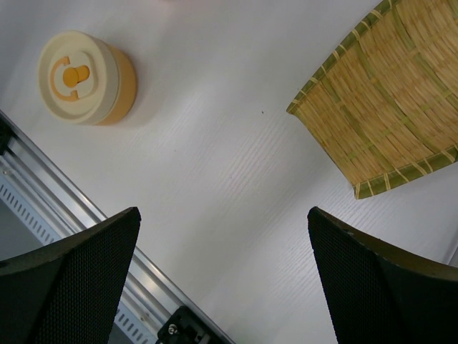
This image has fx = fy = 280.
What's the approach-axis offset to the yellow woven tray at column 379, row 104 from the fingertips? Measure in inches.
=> 6.5 in.
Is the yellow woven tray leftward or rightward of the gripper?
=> Right.
